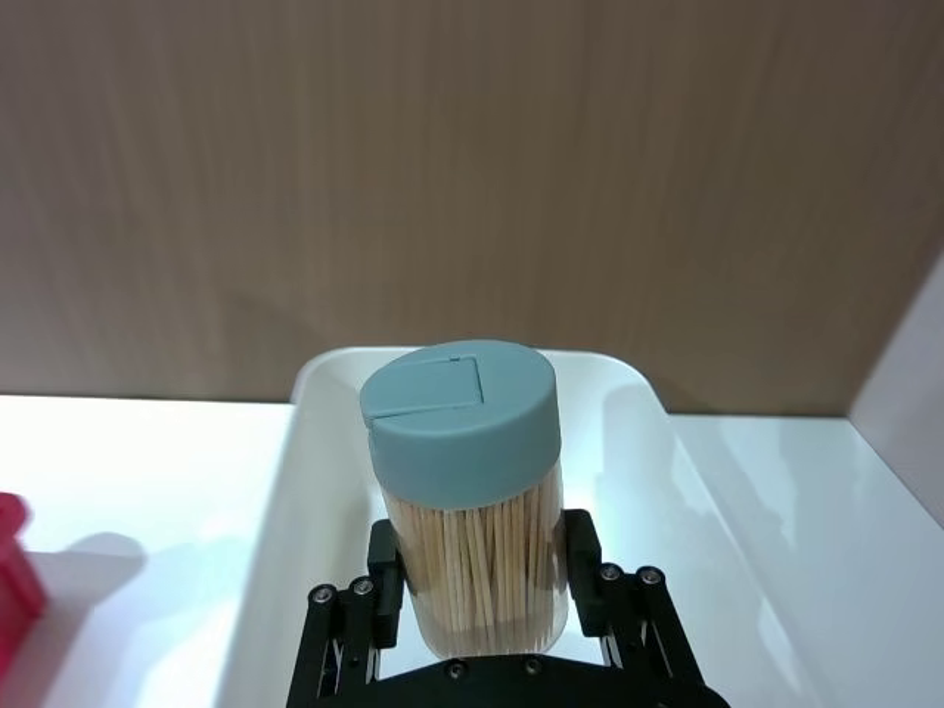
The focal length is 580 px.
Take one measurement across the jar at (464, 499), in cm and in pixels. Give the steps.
Actual size ≈ 4.1 cm
Edge pixels: (386, 506), (561, 491)
Apparent size = sqrt((561 - 386)^2 + (506 - 491)^2) = 176 px
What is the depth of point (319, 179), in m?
0.360
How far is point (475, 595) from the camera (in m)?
0.135
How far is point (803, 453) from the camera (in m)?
0.451
